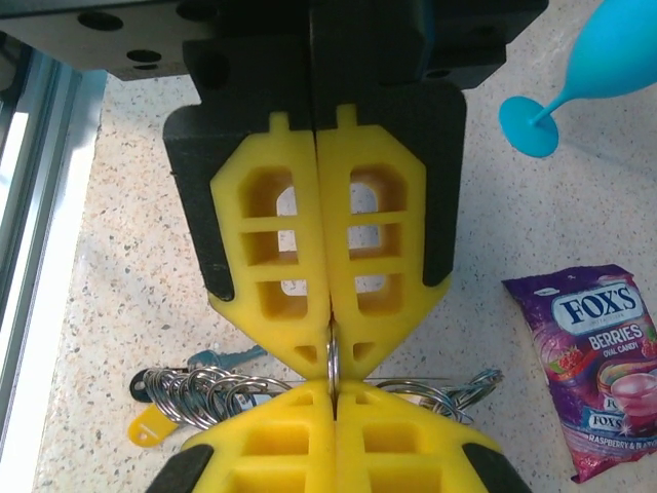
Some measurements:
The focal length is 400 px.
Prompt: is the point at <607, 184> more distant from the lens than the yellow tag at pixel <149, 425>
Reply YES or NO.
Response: YES

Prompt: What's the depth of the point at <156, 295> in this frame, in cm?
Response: That's 27.5 cm.

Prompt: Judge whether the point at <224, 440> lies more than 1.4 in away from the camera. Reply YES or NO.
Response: YES

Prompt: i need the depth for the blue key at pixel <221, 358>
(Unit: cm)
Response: It's roughly 27.3 cm from the lens.

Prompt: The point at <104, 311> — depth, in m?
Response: I'd estimate 0.263 m.

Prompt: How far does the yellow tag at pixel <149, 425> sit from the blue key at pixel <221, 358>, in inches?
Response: Around 2.3 in, point to point.

